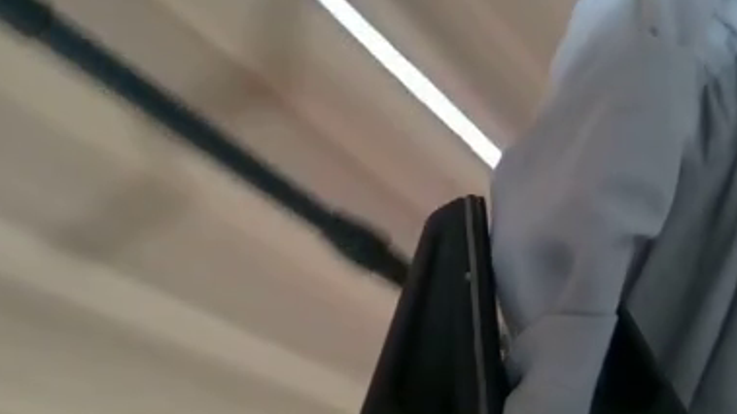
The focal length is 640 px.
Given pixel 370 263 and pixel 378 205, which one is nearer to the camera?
pixel 370 263

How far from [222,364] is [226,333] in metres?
0.051

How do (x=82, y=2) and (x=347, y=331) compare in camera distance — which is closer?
(x=82, y=2)

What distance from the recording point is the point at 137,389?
2.706 ft

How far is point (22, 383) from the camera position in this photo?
2.528ft

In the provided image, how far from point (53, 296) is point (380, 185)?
1.207ft

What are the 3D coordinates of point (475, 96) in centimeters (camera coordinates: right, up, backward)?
(12.1, 12.5, -70.6)

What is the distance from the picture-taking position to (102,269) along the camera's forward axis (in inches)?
27.68

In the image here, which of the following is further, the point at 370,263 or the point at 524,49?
the point at 524,49

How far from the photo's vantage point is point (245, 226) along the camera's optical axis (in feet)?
2.376

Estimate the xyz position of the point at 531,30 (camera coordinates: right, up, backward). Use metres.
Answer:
(0.178, 0.193, -0.677)

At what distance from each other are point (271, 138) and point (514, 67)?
0.909 feet

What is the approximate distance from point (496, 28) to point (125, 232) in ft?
1.458

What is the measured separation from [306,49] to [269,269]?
0.885ft

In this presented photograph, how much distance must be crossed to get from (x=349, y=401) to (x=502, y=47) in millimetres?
566

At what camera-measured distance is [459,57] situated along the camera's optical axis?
67.4cm

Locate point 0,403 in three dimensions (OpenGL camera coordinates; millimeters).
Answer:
(-428, -232, -776)

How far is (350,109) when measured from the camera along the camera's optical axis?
2.213ft

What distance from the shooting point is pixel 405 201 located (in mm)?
771

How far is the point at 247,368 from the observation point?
84.4cm

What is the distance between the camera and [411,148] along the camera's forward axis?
2.367 ft
